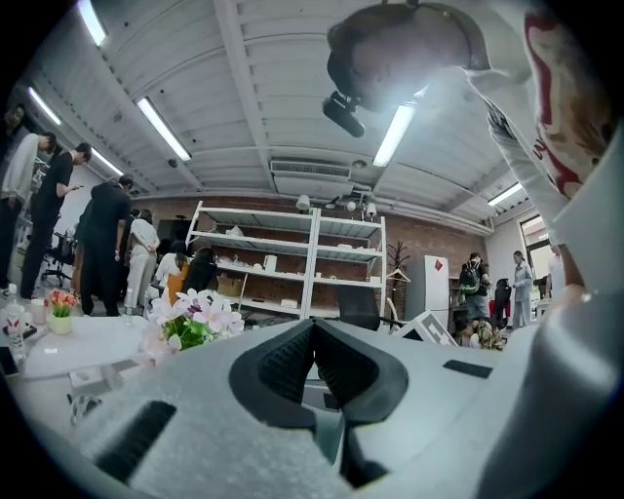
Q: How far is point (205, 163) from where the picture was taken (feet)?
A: Approximately 8.2 feet
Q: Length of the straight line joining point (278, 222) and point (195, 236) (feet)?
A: Approximately 5.2 feet
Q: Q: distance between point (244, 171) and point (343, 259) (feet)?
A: Approximately 9.0 feet
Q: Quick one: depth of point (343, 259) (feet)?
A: Approximately 8.6 feet
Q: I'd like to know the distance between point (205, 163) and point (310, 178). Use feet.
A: Approximately 7.8 feet
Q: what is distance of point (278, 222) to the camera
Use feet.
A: Approximately 8.2 feet
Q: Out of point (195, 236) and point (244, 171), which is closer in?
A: Point (195, 236)
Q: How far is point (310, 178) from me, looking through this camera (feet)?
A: Approximately 8.0 feet
